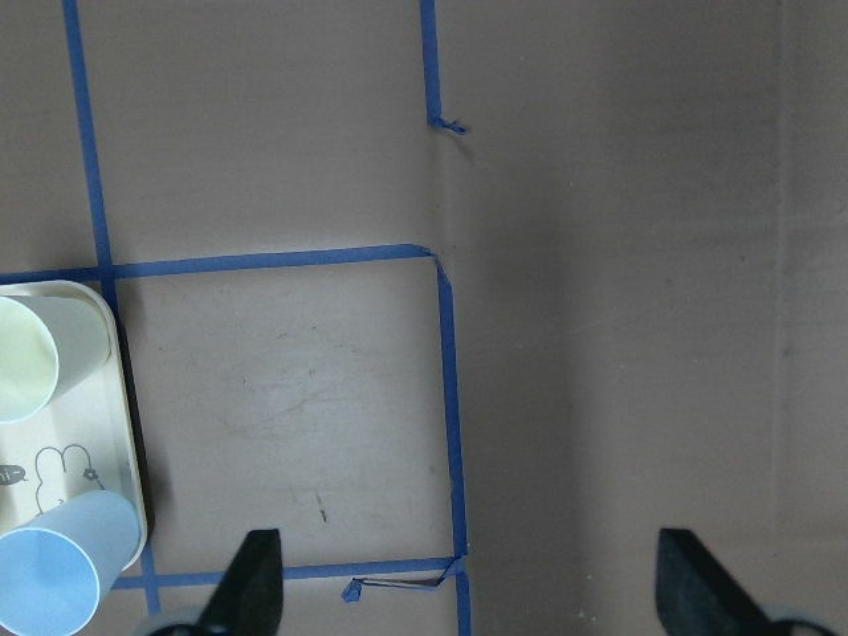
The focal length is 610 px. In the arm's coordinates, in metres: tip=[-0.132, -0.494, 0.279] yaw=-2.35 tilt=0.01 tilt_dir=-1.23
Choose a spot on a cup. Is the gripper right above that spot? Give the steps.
Cup: pixel (54, 338)
Spot straight below the gripper: (445, 359)
Error right in the image ≈ -0.235 m
Error up in the image ≈ 0.032 m
Image right, in the arm's axes = (cos(yaw), sin(yaw)) = (cos(-2.35), sin(-2.35)) = (-0.703, -0.711)
Image up, in the arm's axes = (-sin(yaw), cos(yaw)) = (0.711, -0.703)
Move = error right · image right + error up · image up = -0.235 · (-0.703, -0.711) + 0.032 · (0.711, -0.703) = (0.188, 0.145) m
Target = tip + move = (-0.132, -0.494) + (0.188, 0.145) = (0.056, -0.349) m
Distance to move = √(0.188² + 0.145²) = 0.237 m
Lined up (within 0.02 m)? 0.237 ≥ 0.02, so no
